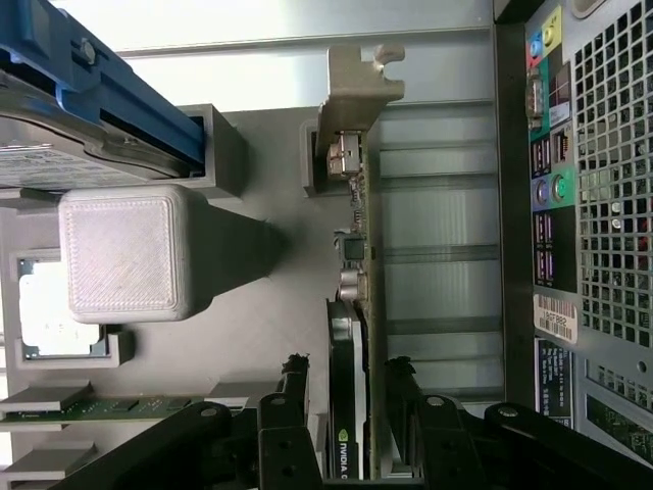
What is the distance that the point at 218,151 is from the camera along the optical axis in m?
0.188

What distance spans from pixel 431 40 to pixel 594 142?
0.110 meters

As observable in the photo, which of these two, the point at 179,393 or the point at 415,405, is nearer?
the point at 415,405

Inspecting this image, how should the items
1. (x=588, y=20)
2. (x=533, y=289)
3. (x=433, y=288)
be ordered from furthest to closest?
(x=433, y=288), (x=533, y=289), (x=588, y=20)

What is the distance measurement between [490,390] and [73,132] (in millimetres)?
225

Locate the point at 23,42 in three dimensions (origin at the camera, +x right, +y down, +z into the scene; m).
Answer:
(-0.059, -0.040, 0.078)

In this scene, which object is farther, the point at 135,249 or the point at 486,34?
the point at 486,34

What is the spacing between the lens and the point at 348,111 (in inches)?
4.53

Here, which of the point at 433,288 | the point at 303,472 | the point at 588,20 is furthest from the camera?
the point at 433,288

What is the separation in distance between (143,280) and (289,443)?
46 millimetres

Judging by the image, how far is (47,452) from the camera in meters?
0.223

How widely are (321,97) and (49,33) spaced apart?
0.512ft

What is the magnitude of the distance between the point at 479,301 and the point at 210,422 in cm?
17.0

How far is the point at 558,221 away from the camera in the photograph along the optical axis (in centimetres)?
17.8

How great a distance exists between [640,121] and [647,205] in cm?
2.7

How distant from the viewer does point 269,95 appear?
0.226 metres

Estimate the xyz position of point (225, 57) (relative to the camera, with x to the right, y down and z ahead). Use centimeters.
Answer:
(-5.7, -10.9, 22.7)

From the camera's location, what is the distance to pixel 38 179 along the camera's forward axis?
0.567ft

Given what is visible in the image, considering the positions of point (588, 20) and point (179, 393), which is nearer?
point (588, 20)

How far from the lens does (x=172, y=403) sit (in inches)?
8.38

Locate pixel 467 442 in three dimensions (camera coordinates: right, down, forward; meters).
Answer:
(0.030, 0.040, 0.083)

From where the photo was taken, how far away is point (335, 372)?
0.146 m

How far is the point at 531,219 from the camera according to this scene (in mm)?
201
